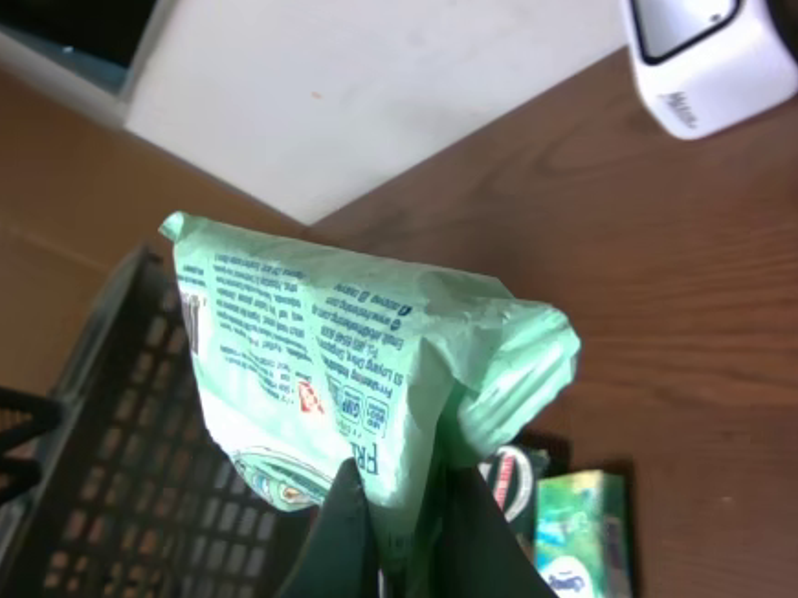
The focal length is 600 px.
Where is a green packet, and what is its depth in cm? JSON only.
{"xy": [584, 565], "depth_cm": 33.4}
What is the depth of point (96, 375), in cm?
53.0
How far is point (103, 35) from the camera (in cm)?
84.9
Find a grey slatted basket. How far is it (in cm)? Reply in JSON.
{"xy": [144, 538], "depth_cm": 54.3}
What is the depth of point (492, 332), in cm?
8.3
